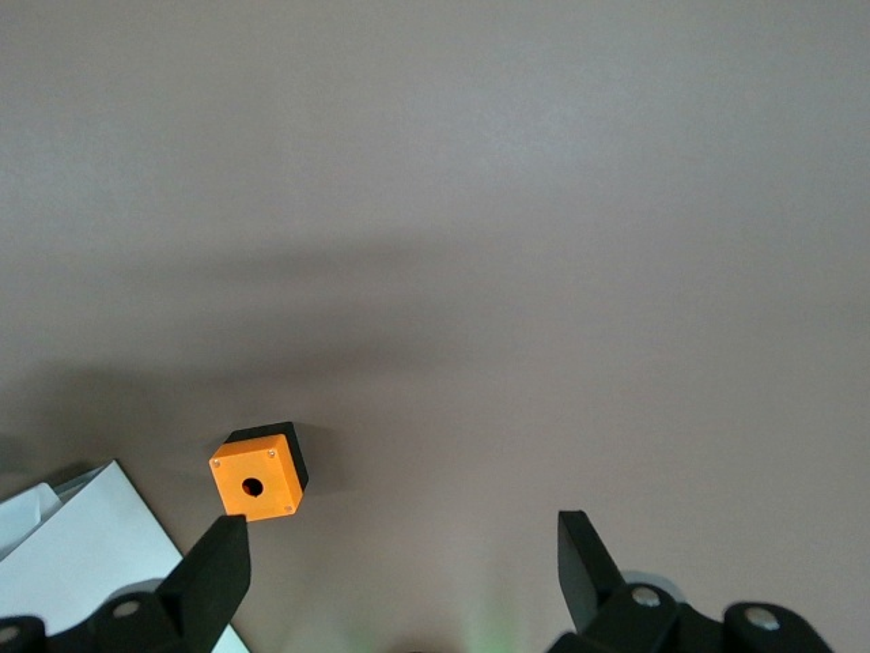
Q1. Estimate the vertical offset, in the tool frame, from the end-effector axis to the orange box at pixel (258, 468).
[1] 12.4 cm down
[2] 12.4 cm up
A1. [1]

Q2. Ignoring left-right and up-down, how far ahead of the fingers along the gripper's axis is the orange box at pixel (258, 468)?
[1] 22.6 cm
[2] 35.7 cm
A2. [2]

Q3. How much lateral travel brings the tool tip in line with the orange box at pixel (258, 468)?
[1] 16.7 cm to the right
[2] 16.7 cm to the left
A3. [2]

